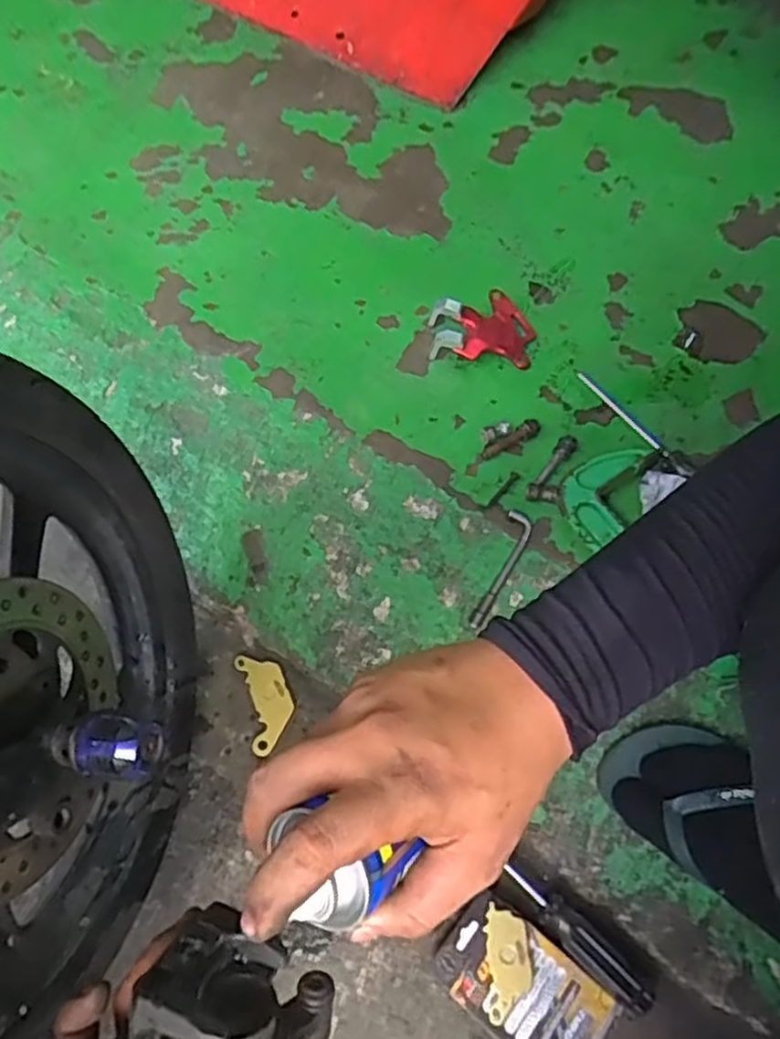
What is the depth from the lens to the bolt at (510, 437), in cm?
73.5
